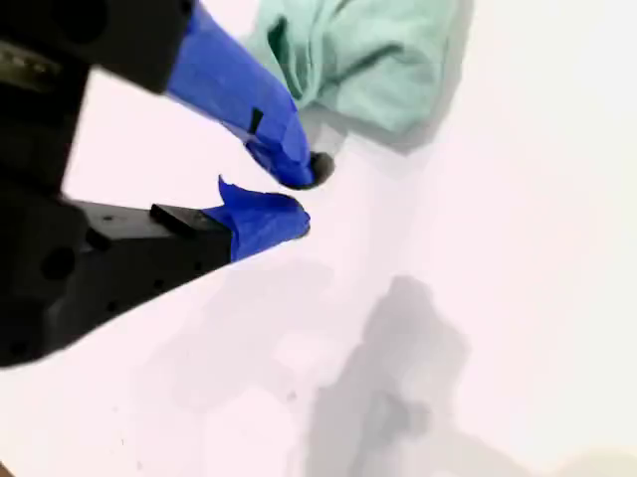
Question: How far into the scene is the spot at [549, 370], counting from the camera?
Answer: 143 mm

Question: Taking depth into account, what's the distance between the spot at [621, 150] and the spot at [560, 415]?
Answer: 97 mm

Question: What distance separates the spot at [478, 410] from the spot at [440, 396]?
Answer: 15 mm

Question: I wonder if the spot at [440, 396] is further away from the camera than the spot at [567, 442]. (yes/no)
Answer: Yes

